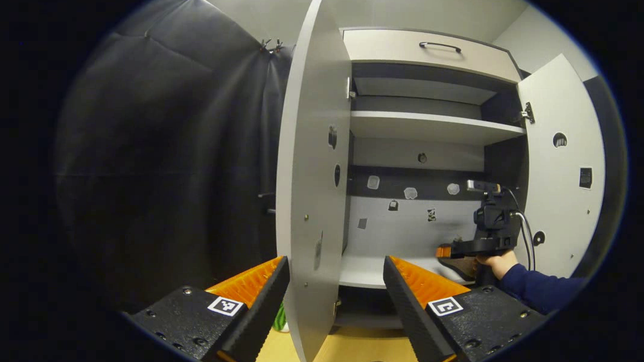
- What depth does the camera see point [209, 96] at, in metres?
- That's 0.624 metres.
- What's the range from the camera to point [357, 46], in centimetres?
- The depth is 42.4 centimetres.
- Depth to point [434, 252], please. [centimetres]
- It's 63.2 centimetres away.
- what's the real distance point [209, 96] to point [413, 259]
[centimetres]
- Best guess: 109.6 centimetres.
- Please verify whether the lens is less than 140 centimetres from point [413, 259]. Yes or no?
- yes
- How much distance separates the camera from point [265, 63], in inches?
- 35.5 inches from the camera.
